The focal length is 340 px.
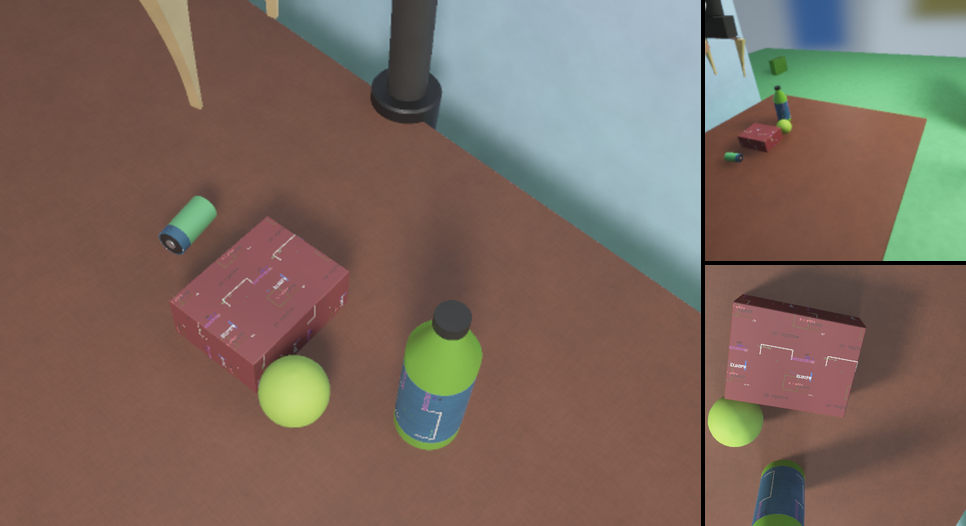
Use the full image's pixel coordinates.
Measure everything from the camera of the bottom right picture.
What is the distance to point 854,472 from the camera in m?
0.505

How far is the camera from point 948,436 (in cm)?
49.2

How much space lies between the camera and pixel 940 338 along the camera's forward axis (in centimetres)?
42.9

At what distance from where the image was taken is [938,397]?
1.523ft

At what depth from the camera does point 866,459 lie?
497mm

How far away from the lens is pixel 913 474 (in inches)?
20.27

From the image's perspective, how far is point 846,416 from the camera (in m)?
0.465

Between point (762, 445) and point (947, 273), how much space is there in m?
0.328

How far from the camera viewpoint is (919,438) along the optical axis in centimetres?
48.9

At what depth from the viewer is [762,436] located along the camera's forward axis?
468 millimetres

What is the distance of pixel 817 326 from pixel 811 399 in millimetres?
85

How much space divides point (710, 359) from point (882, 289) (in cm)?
22.8

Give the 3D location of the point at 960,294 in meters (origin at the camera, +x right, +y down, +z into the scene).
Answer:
(0.151, -0.122, 0.408)

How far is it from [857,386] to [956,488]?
9.53 inches

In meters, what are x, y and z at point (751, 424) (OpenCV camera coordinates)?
(-0.100, 0.035, 0.395)

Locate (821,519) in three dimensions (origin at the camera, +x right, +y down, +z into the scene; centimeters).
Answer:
(-2.3, 20.0, 53.9)
